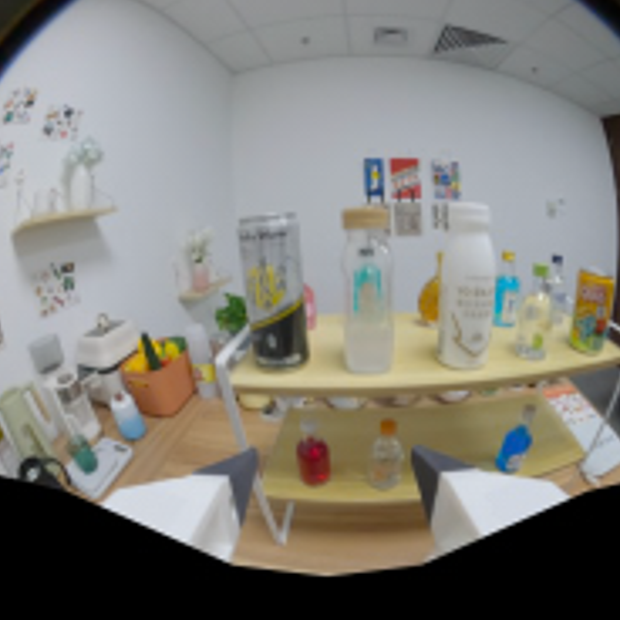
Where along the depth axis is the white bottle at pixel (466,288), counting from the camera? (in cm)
22.1 centimeters

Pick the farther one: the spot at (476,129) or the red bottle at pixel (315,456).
The spot at (476,129)

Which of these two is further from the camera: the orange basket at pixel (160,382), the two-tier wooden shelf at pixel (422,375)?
The orange basket

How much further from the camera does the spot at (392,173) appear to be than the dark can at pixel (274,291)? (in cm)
154.4 centimeters

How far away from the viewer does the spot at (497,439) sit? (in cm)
33.8 centimeters

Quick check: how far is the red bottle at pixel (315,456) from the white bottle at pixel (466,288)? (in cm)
23.9 centimeters

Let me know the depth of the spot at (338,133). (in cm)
176.3 centimeters

